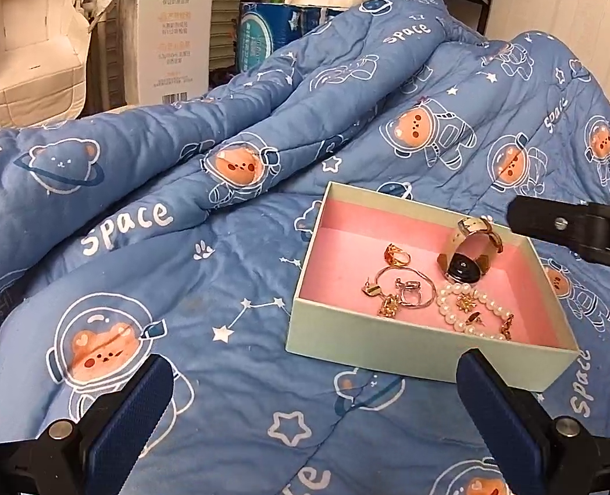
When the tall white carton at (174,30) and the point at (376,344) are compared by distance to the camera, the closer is the point at (376,344).
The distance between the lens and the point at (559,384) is 21.2 centimetres.
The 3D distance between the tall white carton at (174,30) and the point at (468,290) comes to 51.3 centimetres.
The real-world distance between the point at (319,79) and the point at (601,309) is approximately 41.3 centimetres.
